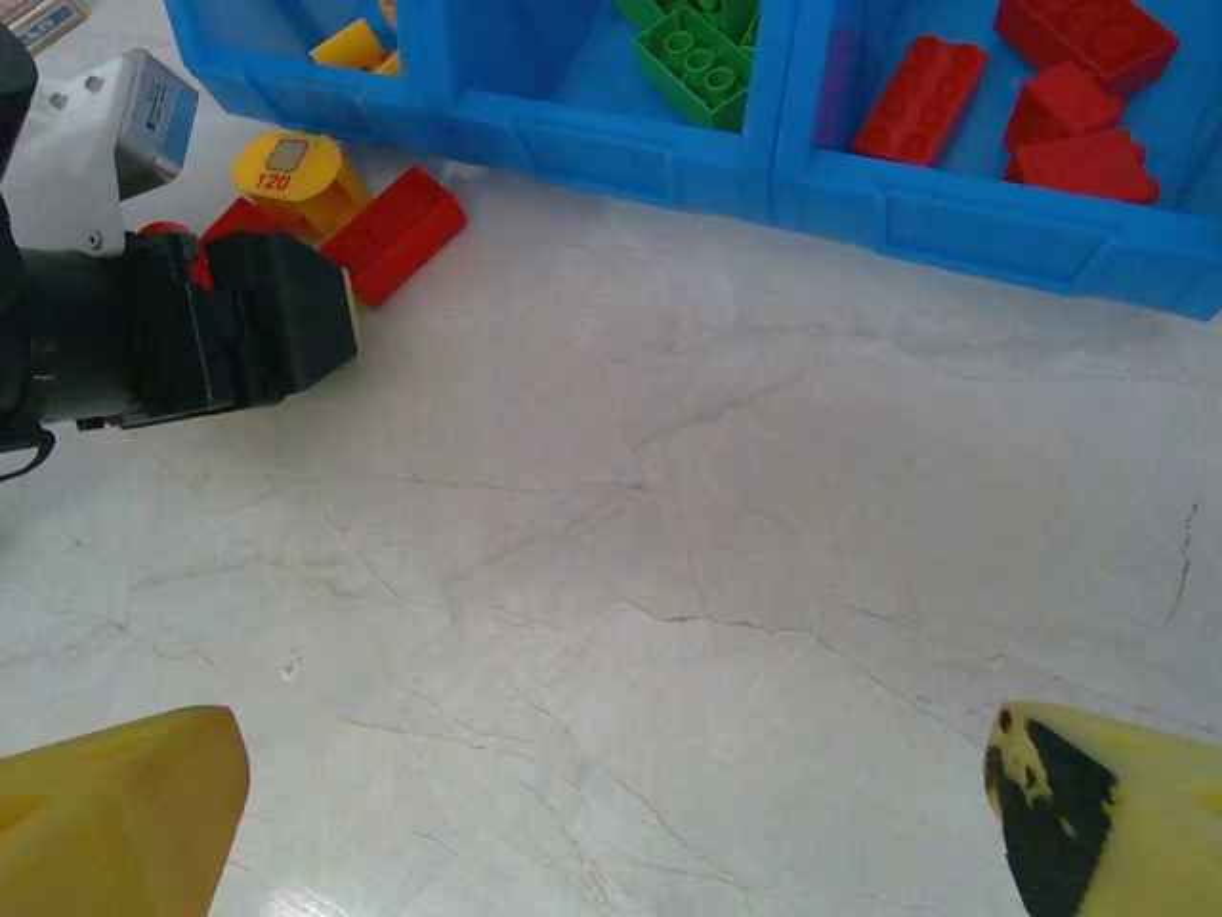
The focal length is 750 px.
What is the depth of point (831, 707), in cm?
25.3
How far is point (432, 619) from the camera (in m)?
0.30
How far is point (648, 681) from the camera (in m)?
0.27
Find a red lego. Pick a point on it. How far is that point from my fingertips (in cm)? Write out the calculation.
Where the fingertips would meet: pixel (614, 744), depth ≈ 9.3 cm
Red lego: pixel (909, 125), depth ≈ 30.3 cm
Forward = object depth - fingertip depth = 30.3 - 9.3 = 21.0 cm
Right of the fingertips ≈ 12.4 cm
Down from the fingertips ≈ -17.2 cm
Distance = √(forward² + right² + down²) = √(21.0² + 12.4² + (-17.2)²) = 29.8 cm
